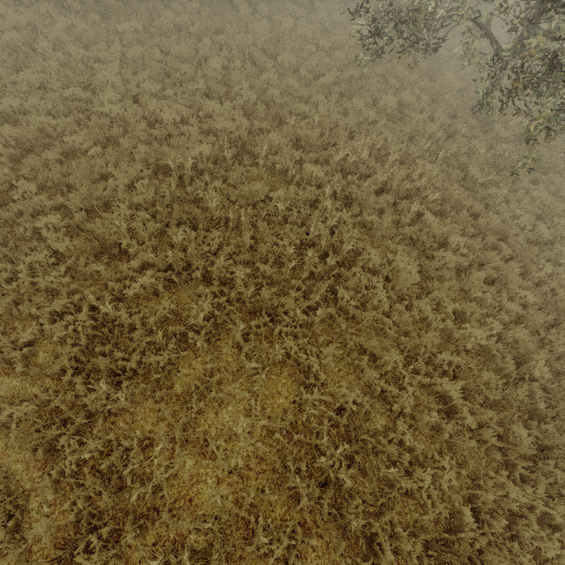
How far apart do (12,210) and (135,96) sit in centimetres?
537

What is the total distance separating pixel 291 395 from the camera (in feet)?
17.3

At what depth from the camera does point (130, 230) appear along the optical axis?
20.0 feet

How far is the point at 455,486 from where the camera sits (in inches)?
192

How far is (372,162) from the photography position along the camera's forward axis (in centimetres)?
861

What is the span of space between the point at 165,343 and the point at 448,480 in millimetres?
5498

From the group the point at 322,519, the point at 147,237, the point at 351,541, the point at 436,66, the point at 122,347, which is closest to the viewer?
the point at 351,541

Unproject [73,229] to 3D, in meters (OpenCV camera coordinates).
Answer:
(-4.71, -1.18, 6.37)

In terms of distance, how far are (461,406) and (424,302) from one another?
7.10 ft

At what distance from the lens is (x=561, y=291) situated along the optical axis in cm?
684

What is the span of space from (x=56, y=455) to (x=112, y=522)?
1.32 m

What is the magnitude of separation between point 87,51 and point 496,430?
50.9 feet

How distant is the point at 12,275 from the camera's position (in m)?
5.48

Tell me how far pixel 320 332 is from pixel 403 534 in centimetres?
328

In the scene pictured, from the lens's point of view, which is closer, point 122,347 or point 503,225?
point 122,347

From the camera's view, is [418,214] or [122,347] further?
[418,214]

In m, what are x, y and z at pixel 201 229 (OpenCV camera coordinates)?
(-1.82, -1.18, 6.37)

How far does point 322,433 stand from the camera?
4977 millimetres

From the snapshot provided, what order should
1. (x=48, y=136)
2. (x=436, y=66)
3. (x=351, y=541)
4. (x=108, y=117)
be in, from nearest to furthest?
(x=351, y=541), (x=48, y=136), (x=108, y=117), (x=436, y=66)

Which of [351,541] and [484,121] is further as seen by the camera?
[484,121]

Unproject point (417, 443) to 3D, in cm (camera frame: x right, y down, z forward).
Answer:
(240, 287, 504)

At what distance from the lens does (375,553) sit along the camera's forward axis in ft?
13.9

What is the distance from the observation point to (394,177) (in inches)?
328
